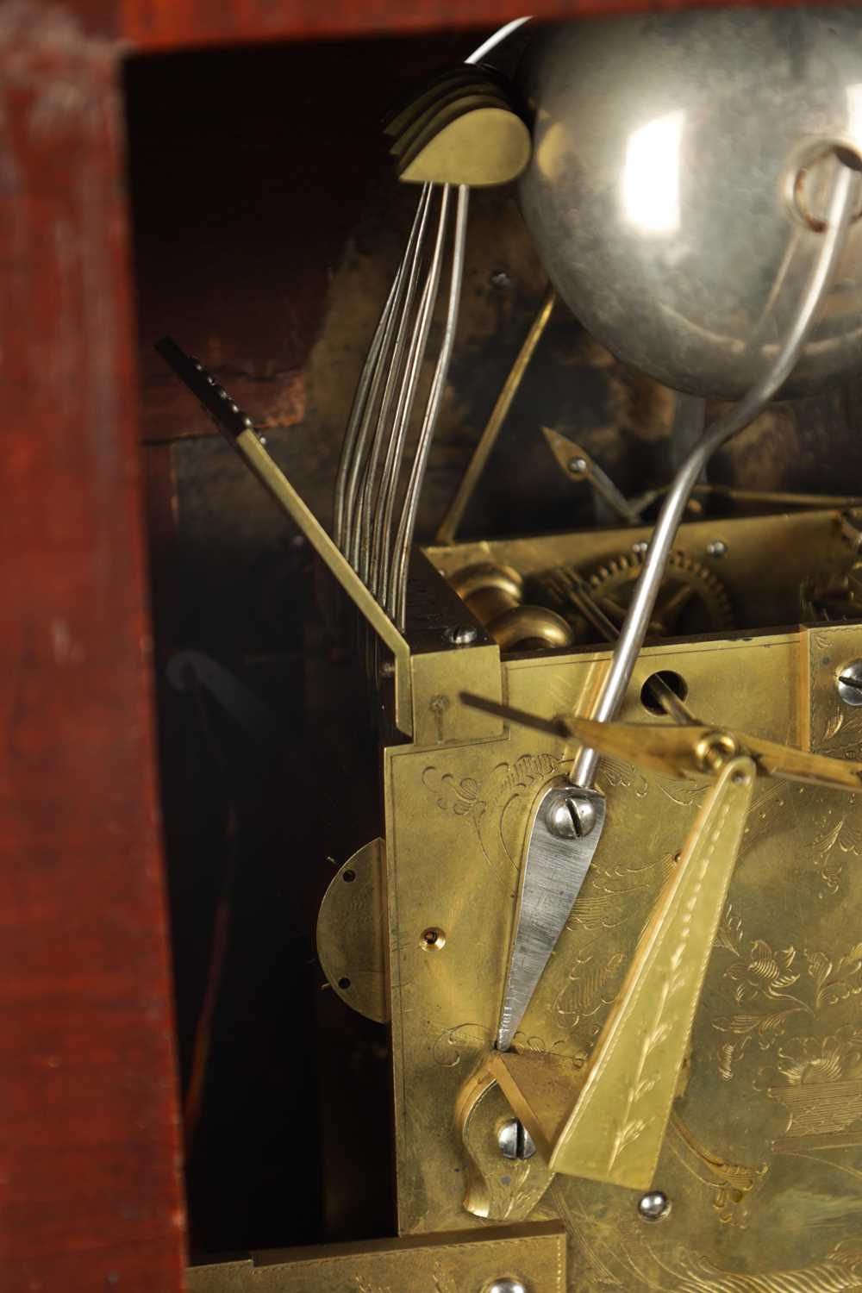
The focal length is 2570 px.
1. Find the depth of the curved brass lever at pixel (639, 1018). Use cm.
38.7cm.
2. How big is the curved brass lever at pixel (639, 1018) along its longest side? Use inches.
2.7in.
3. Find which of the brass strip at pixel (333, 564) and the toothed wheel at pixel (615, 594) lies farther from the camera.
The toothed wheel.
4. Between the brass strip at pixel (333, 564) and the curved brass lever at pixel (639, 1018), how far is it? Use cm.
8.4cm.
